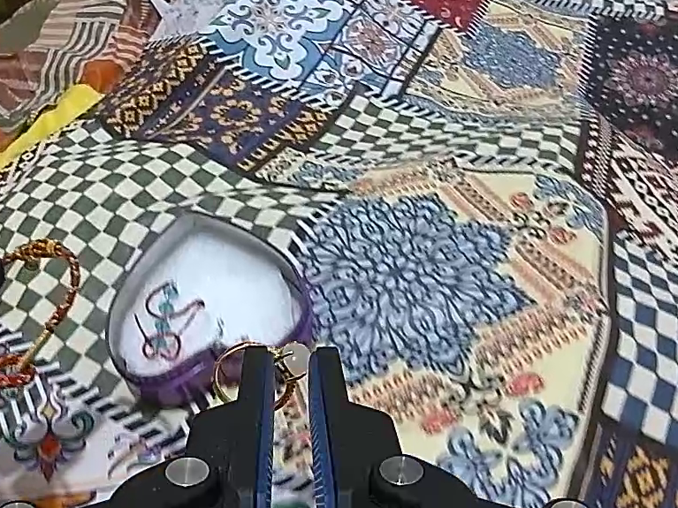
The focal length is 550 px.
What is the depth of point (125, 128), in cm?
44.5
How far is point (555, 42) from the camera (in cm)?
57.0
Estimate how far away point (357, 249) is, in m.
0.299
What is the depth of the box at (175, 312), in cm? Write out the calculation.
Actual span ~ 10.1 cm
Edge pixels: (108, 349), (281, 255)
Apparent span = sqrt((281 - 108)**2 + (349 - 255)**2) = 197 px
Depth = focal length * actual span / apparent span = 550 * 10.1 / 197 = 28.2 cm
